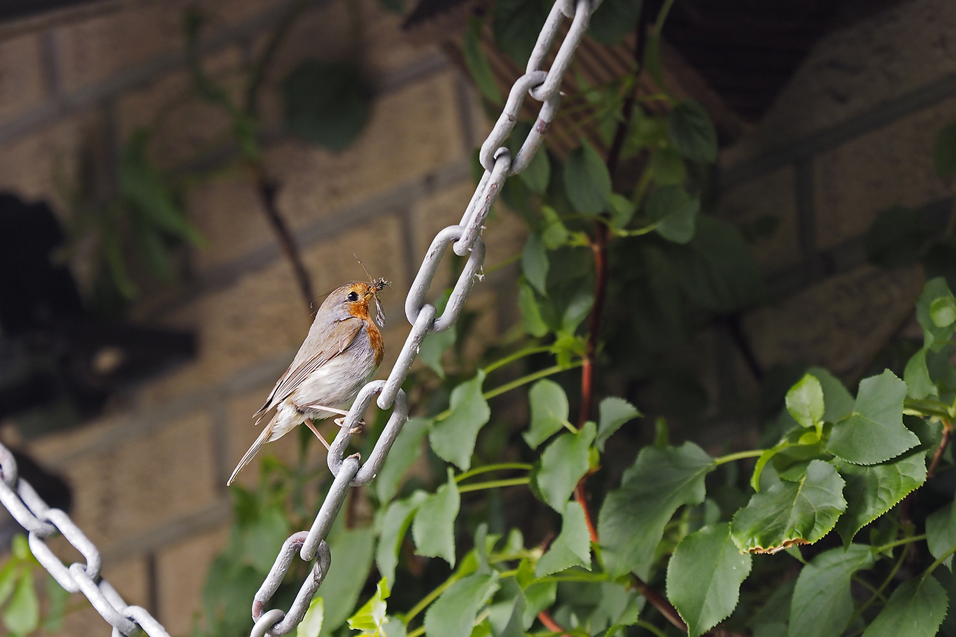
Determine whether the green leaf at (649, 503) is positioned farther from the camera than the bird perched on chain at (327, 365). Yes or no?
yes
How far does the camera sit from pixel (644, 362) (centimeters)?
118.4 centimeters
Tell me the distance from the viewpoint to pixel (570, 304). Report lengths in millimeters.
968 millimeters
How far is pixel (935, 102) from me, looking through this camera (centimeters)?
113.4 centimeters
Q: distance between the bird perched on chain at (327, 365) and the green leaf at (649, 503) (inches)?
10.6 inches
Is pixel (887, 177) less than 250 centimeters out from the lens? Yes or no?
yes
